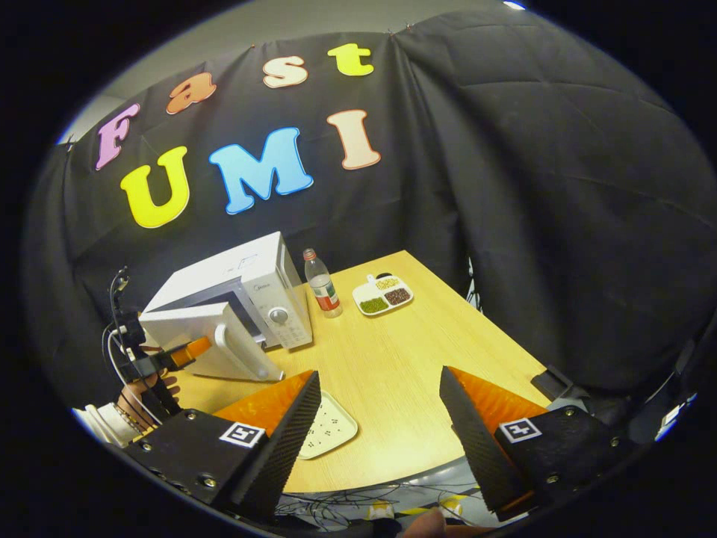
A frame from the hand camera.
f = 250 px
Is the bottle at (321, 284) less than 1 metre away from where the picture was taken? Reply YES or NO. YES
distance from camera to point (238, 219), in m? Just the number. 0.756
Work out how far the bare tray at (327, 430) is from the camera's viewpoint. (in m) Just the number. 0.345
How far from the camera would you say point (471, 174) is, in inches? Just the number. 26.6
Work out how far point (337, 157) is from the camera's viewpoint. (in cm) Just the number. 77.8
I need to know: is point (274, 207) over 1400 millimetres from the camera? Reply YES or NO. NO
